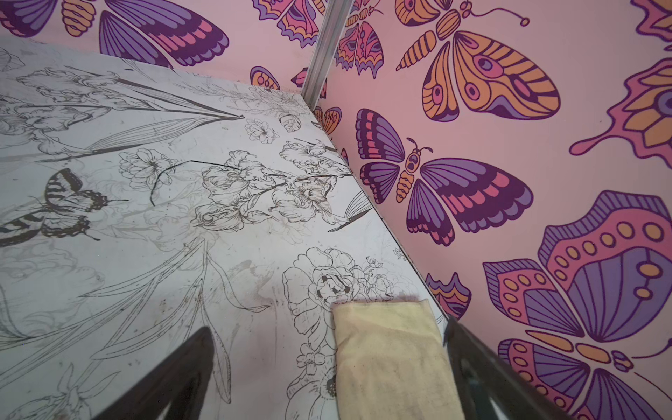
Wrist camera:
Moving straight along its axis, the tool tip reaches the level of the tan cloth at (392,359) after 8.3 cm.
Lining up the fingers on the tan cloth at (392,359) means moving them 6.0 cm to the right and 14.1 cm down.
